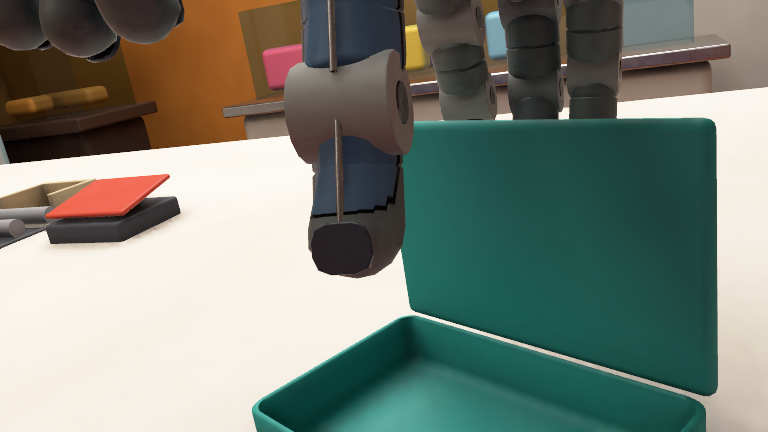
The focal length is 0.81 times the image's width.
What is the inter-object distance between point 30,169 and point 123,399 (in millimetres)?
1240

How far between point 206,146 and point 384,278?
93.1 cm

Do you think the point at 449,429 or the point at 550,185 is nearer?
the point at 550,185

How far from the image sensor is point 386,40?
0.173 m

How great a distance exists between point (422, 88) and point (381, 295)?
2.140 metres

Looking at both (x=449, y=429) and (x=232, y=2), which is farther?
(x=232, y=2)

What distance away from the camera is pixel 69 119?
9.275ft

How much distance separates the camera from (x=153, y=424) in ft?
1.029

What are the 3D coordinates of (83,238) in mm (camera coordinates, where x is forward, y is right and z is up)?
(682, -328, -25)

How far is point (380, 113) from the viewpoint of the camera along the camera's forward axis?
161 mm

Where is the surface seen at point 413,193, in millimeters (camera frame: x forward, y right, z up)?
(296, 14, 11)

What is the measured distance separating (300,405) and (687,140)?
0.191 metres

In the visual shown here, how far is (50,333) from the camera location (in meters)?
0.450

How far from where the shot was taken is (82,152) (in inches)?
114.56

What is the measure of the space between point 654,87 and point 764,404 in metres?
2.195

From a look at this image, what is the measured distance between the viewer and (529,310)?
0.266 meters

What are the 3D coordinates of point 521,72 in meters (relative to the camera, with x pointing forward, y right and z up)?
(0.322, 0.071, 0.074)

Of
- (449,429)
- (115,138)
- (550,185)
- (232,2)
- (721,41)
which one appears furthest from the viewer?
(232,2)

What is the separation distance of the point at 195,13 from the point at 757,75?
2806mm

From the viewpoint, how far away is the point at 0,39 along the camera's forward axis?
220mm

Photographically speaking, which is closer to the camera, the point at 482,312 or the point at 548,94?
the point at 482,312

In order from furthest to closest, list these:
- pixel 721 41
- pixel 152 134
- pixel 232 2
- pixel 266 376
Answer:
pixel 152 134
pixel 232 2
pixel 721 41
pixel 266 376

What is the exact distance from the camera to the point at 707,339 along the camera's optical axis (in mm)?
214
